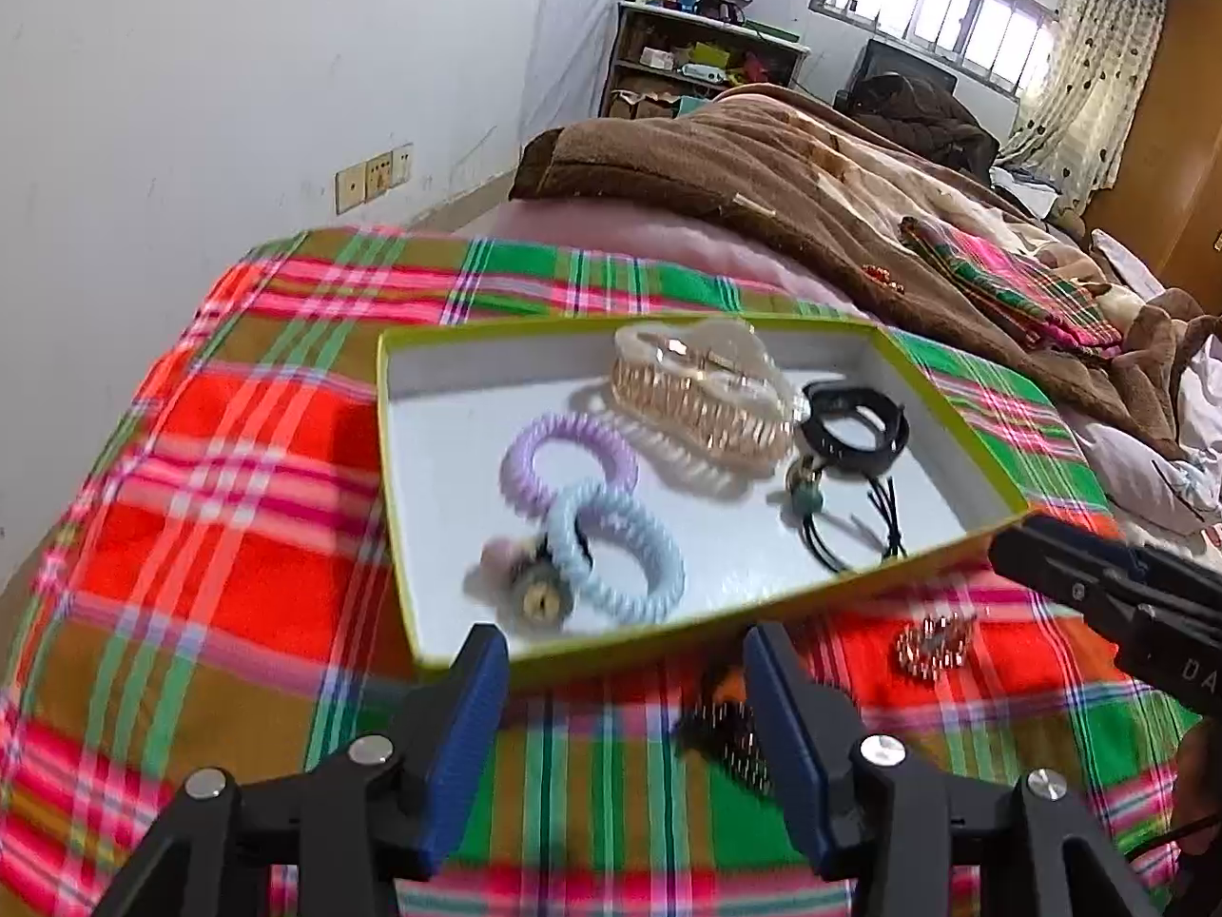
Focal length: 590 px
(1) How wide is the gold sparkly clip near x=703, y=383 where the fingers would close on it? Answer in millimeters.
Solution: 60 millimeters
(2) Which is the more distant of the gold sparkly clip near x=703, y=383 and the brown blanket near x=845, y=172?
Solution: the brown blanket
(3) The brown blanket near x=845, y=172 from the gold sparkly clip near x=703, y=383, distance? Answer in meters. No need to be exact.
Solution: 0.77 meters
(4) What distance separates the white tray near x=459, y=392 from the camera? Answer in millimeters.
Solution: 255 millimeters
